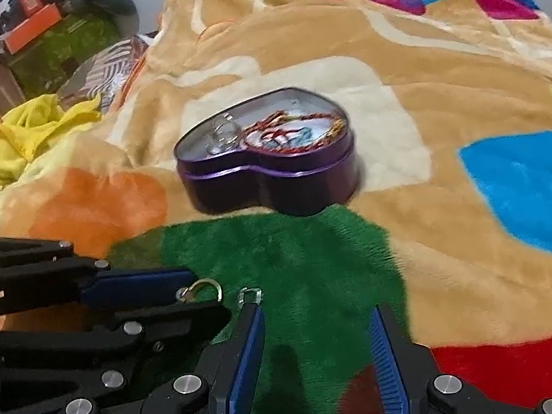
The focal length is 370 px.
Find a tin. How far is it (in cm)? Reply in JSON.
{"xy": [276, 182], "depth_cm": 17.4}
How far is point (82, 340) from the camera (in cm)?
10.0
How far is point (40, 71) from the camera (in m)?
1.239
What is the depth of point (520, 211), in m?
0.159
